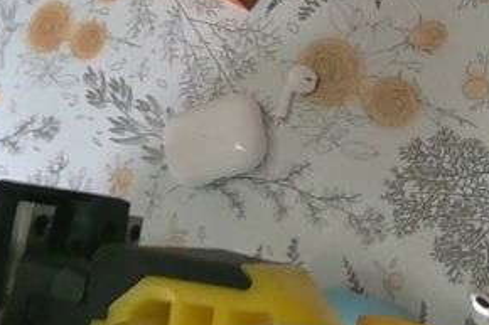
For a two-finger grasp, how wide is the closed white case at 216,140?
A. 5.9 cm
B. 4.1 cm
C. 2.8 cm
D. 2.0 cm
A

